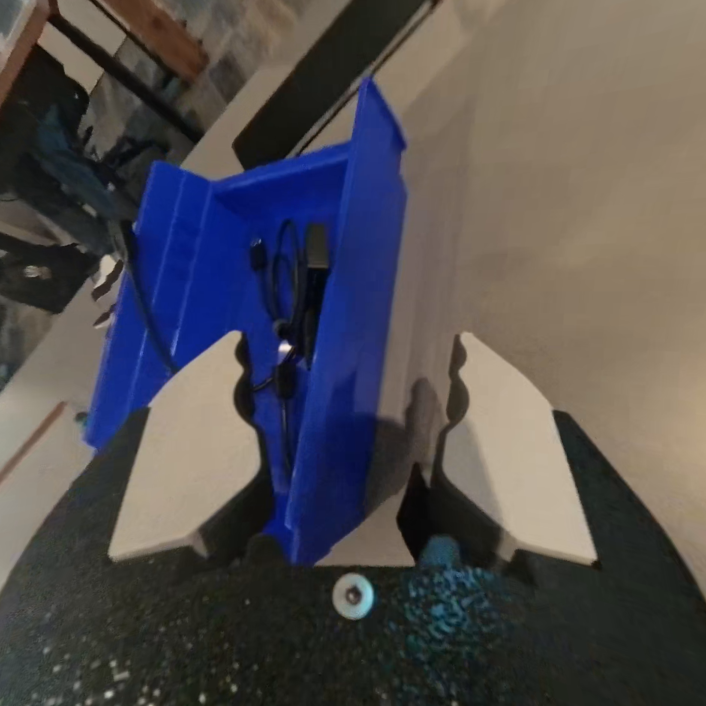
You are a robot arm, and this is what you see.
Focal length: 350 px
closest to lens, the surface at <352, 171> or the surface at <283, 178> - the surface at <352, 171>
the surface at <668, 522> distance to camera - 17 cm
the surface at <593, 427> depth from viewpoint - 19 cm
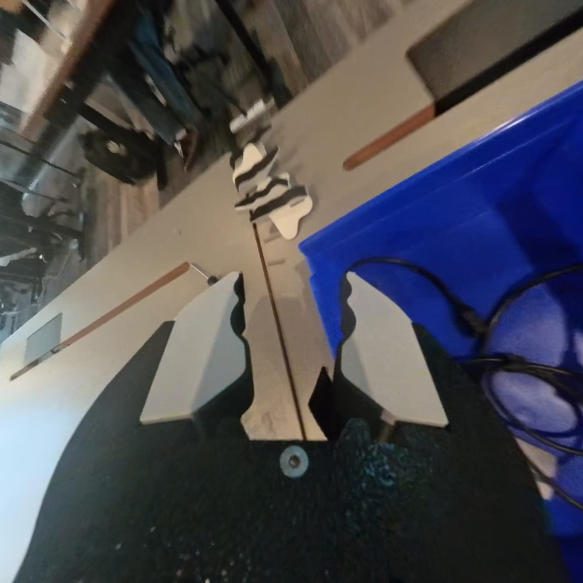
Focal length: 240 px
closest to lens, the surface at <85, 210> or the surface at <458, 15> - the surface at <458, 15>
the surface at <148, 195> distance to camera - 198 cm
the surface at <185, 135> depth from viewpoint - 166 cm
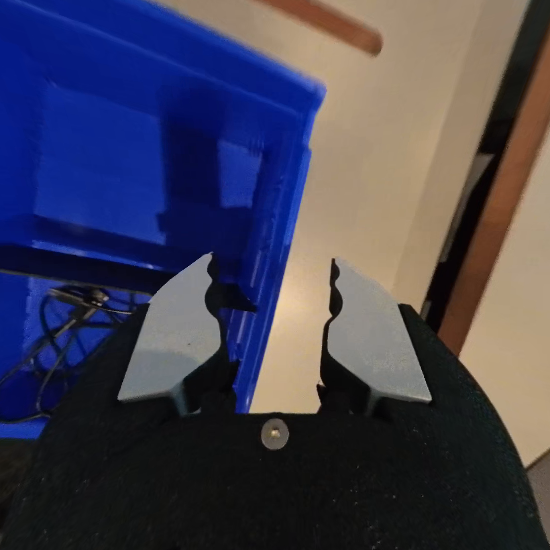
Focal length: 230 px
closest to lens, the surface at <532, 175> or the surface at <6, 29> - the surface at <6, 29>
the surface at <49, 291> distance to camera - 19 cm
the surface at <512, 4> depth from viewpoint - 25 cm
